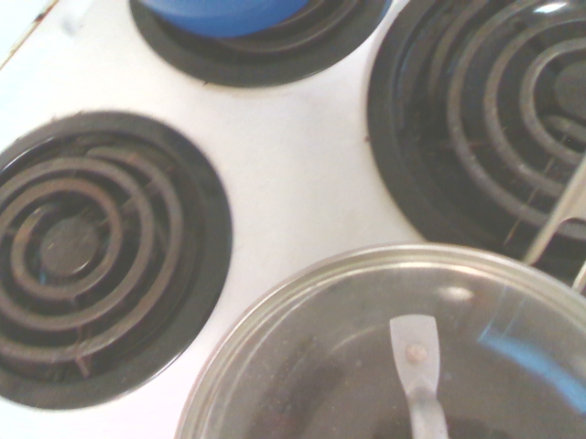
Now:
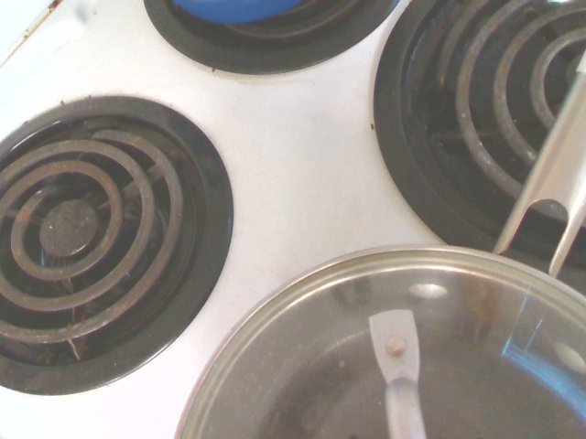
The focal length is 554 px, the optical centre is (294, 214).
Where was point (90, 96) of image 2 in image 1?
[81, 112]
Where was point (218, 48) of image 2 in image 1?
[210, 61]
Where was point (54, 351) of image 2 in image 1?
[62, 368]
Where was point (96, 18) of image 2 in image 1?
[83, 31]
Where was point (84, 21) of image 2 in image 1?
[71, 34]
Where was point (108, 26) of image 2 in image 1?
[97, 39]
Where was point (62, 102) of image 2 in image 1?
[54, 119]
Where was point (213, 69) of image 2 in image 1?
[205, 83]
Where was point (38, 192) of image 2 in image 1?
[36, 211]
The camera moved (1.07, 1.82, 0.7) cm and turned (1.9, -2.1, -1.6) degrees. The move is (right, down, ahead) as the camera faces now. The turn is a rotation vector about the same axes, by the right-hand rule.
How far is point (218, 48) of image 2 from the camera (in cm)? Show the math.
Same point in image 1: (210, 61)
Lens distortion: small
Corrected for the turn = (210, 61) rotated by (-1.9, 2.1, 1.6) degrees = (235, 79)
Parallax in y = 79 - 48 = 31 px
Pixels from centre = 79 - 214 = -135 px
Depth = (focal length * move down - pixels from centre * move ahead) / parallax = (554 * 1.82 - (-135) * 0.7) / 31 = (1008.28 - (-94.5)) / 31 = 1102.78 / 31 = 35.6 cm
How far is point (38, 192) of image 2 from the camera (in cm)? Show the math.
Same point in image 1: (36, 211)
Lens distortion: small
Corrected for the turn = (36, 211) rotated by (-1.9, 2.1, 1.6) degrees = (60, 222)
Parallax in y = 222 - 192 = 30 px
Pixels from centre = 222 - 214 = 8 px
Depth = (focal length * move down - pixels from centre * move ahead) / parallax = (554 * 1.82 - 8 * 0.7) / 30 = (1008.28 - 5.6) / 30 = 1002.68 / 30 = 33.4 cm
